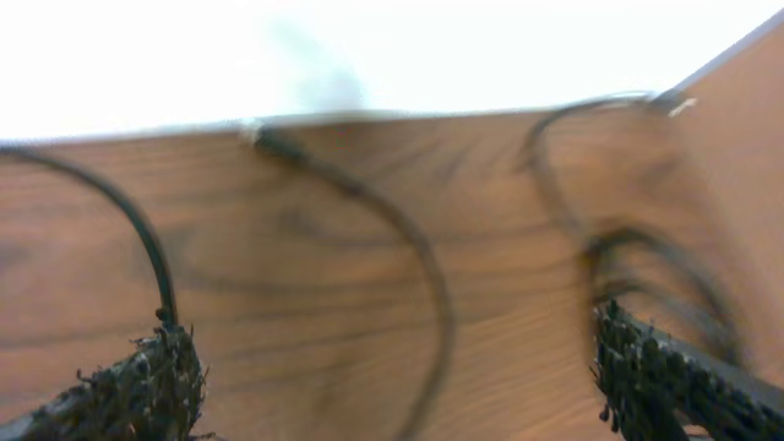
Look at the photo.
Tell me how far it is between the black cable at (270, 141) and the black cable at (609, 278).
It comes to 26.1 centimetres.
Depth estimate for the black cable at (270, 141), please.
The depth is 25.1 centimetres.
